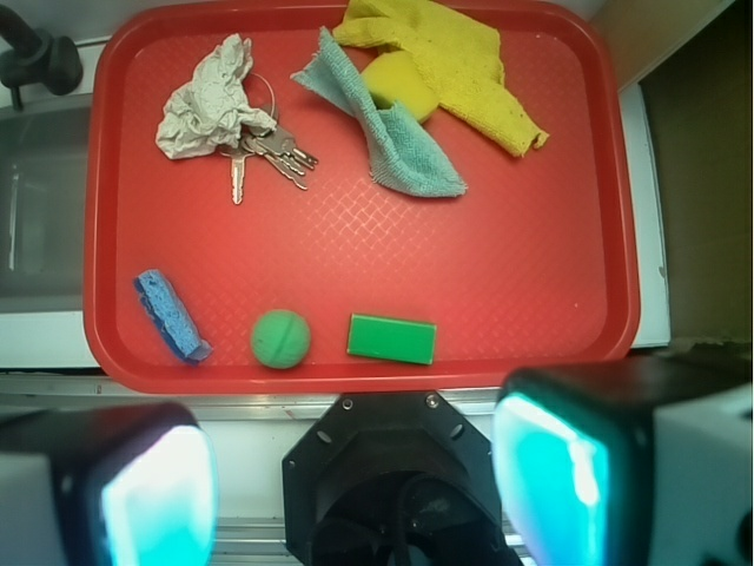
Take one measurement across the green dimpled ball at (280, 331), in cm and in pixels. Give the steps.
Actual size: about 3.9 cm
Edge pixels: (280, 310), (280, 368)
Apparent size = 368 - 310 = 58 px
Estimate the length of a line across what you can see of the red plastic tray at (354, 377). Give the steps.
Actual size: about 40.1 cm
Edge pixels: (87, 197), (629, 197)
Apparent size = 629 - 87 = 542 px
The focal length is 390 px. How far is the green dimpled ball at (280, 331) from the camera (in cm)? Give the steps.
Distance = focal length * actual size / apparent size = 390 * 3.9 / 58 = 26.2 cm
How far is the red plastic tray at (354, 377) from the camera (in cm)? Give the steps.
Distance = focal length * actual size / apparent size = 390 * 40.1 / 542 = 28.9 cm
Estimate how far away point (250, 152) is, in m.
0.289
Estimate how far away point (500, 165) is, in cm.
28.7
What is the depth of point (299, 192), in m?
0.289
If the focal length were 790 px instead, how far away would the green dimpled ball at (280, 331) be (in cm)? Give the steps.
Distance = focal length * actual size / apparent size = 790 * 3.9 / 58 = 53.1 cm
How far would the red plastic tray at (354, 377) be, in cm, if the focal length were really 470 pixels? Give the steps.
Distance = focal length * actual size / apparent size = 470 * 40.1 / 542 = 34.8 cm
